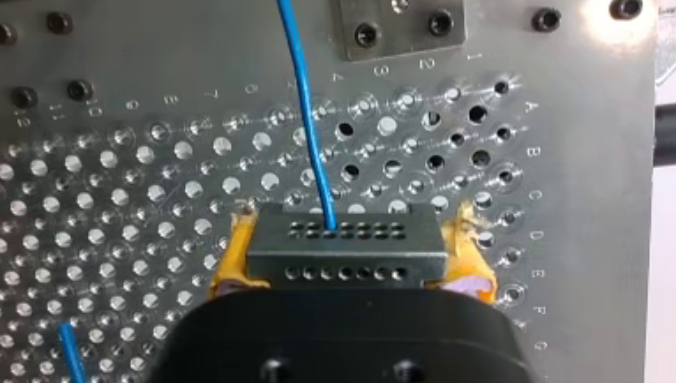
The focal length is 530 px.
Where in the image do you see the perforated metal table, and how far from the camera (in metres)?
(105, 205), 0.279 metres

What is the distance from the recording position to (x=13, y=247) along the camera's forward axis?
295 millimetres

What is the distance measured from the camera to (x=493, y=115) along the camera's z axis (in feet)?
0.772

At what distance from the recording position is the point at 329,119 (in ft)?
0.808

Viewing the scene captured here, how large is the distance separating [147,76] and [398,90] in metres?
0.118

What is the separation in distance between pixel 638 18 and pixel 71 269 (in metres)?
0.303

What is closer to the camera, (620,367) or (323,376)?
(323,376)

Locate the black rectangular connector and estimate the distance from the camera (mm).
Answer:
(343, 262), 110 mm

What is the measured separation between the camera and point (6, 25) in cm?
25.3

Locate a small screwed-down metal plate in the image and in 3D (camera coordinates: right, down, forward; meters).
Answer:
[399, 22], at (0.026, -0.071, 0.224)

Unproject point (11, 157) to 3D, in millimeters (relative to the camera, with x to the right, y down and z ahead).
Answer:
(-169, -17, 278)

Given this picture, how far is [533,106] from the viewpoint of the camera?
231mm

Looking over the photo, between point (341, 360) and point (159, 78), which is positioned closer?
point (341, 360)

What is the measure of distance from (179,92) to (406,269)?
0.180 metres

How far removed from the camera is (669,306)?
0.276 metres

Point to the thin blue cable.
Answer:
(304, 101)

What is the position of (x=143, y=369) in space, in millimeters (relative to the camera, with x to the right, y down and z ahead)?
(-114, 104, 310)

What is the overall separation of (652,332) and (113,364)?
304 mm

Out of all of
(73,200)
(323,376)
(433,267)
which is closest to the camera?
(323,376)

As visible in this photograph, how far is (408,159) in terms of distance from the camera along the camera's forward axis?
247 mm

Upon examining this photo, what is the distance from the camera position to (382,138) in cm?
24.6
